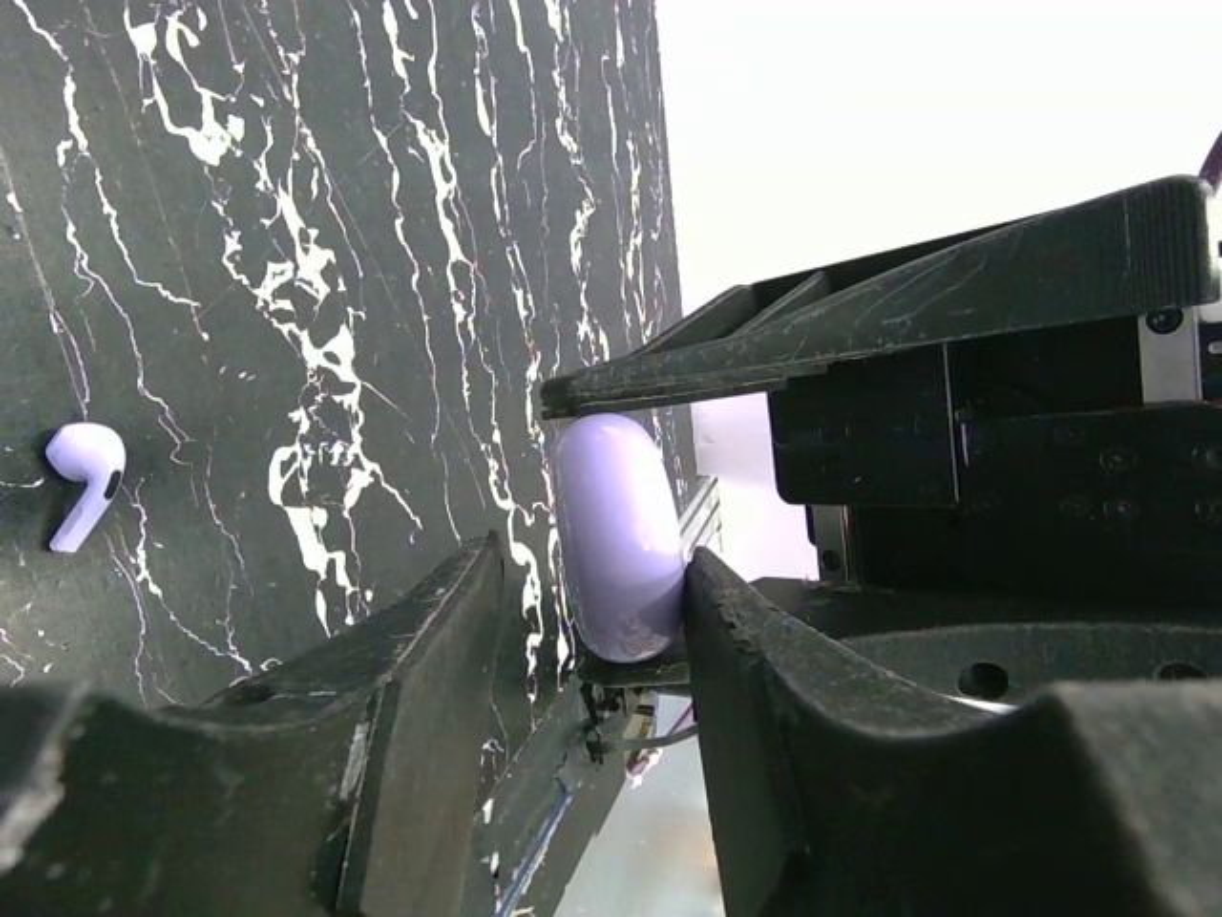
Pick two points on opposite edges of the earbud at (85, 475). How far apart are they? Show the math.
Real span ≈ 3.0 cm
Edge pixels: (85, 423), (85, 541)
Span in pixels = 541 − 423 = 118 px
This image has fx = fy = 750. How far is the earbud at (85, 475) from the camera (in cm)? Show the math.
Distance from the camera = focal length × real span ÷ span in pixels = 750 × 3.0 ÷ 118 = 19.1 cm
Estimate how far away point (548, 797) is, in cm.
45.5
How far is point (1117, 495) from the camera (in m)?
0.149
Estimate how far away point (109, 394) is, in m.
0.200
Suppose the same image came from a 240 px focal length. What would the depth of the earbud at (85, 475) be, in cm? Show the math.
Distance from the camera = focal length × real span ÷ span in pixels = 240 × 3.0 ÷ 118 = 6.1 cm
